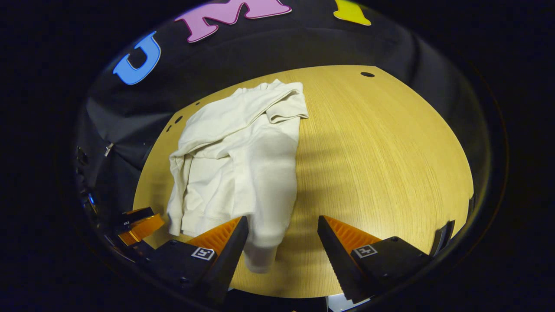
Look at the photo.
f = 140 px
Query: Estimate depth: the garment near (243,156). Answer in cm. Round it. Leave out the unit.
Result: 24
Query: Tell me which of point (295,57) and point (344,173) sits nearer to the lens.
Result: point (344,173)
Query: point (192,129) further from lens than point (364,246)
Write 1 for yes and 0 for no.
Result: 1
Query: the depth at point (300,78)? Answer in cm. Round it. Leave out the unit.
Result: 41
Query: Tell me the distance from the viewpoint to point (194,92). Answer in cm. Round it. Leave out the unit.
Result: 52
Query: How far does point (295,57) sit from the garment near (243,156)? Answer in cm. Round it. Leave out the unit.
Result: 50
